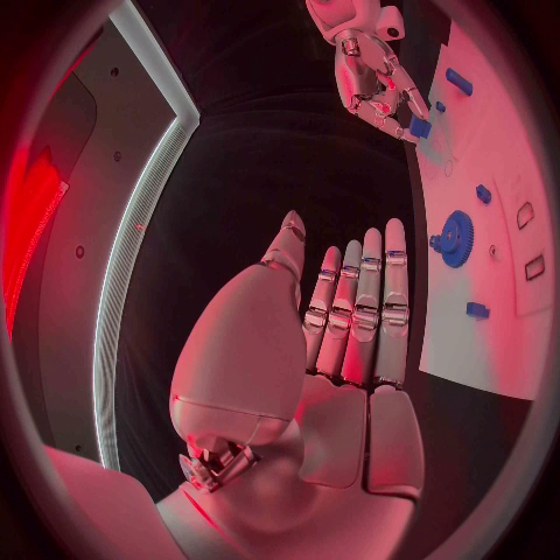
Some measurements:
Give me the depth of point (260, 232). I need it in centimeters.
approx. 65.2cm
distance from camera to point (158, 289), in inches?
approx. 29.3in
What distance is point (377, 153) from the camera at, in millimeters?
approx. 618mm
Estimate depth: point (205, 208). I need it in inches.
approx. 30.0in
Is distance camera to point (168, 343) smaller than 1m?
yes
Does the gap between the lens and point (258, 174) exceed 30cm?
yes
